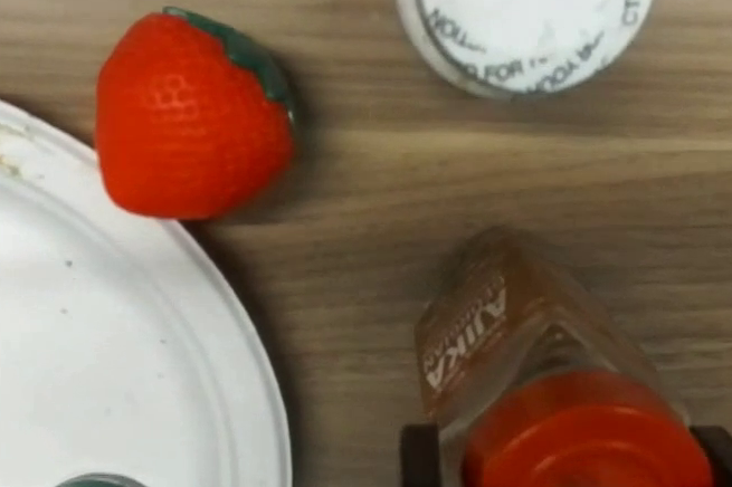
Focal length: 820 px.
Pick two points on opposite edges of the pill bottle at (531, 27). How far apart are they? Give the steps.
Physical span ≈ 4.4 cm
Endpoints: (403, 27), (642, 27)
Span in pixels = 642 - 403 = 239 px
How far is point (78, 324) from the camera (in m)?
0.238
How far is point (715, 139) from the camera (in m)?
0.226
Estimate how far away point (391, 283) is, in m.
0.239
